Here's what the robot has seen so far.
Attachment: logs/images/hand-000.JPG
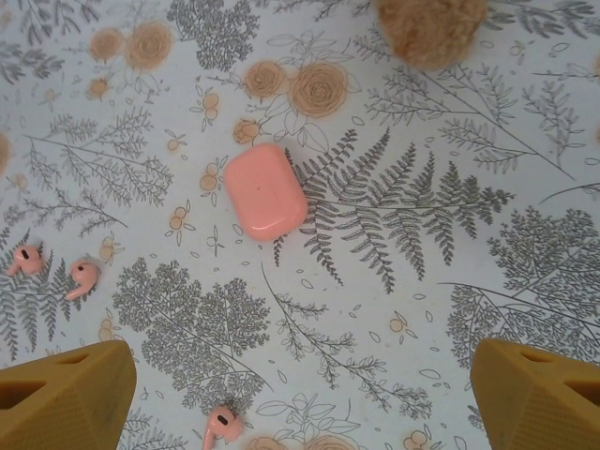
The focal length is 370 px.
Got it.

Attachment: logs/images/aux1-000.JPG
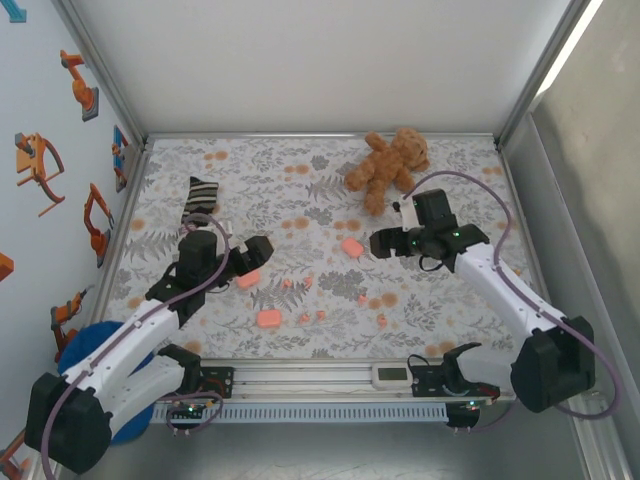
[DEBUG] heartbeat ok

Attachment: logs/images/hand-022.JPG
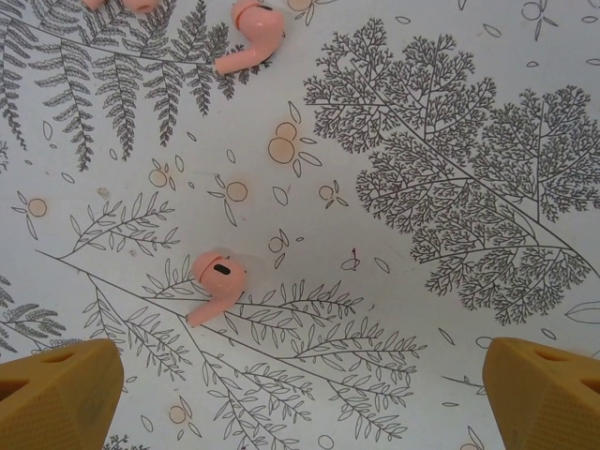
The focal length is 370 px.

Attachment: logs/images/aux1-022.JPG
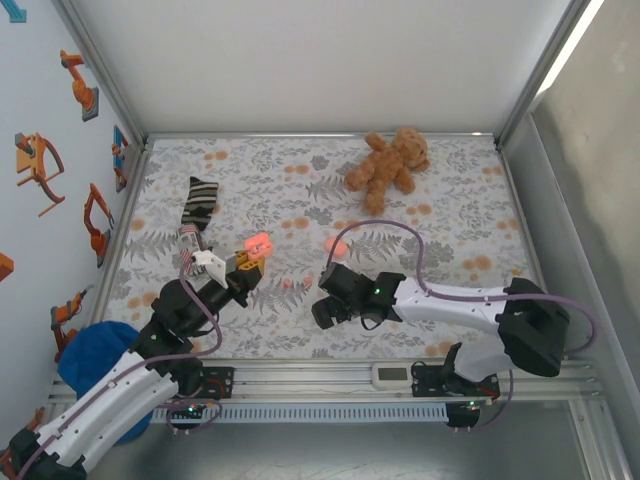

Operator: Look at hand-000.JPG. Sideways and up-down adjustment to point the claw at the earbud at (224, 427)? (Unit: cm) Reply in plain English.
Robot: That's 4.7 centimetres left and 13.6 centimetres down.
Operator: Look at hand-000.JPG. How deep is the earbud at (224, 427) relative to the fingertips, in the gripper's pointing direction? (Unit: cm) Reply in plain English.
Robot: I'd say 7.6 centimetres.
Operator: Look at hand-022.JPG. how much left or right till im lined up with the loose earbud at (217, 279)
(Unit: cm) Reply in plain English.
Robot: It's 3.2 centimetres left.
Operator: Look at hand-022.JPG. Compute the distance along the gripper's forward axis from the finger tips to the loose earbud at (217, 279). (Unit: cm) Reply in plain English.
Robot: It's 4.7 centimetres.
